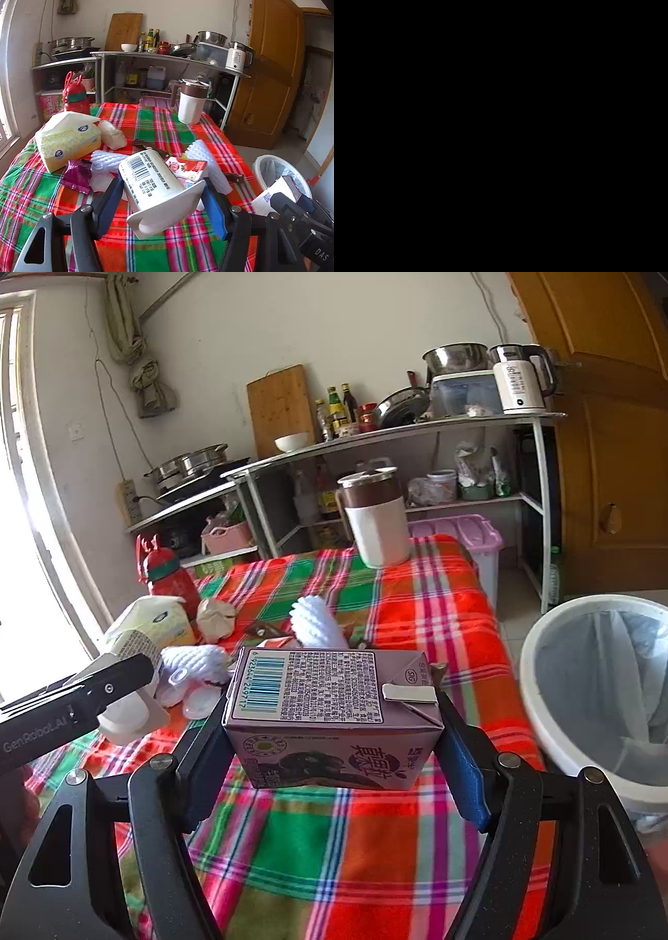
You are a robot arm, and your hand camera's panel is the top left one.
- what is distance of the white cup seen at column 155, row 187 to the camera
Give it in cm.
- roughly 9.5cm
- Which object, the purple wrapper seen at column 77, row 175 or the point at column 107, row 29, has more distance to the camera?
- the point at column 107, row 29
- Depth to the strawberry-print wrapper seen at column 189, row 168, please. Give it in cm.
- roughly 22.2cm
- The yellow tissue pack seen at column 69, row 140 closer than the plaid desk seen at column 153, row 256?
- nope
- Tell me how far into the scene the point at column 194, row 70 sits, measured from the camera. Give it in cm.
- roughly 131.6cm
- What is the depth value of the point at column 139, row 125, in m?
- roughly 0.406m
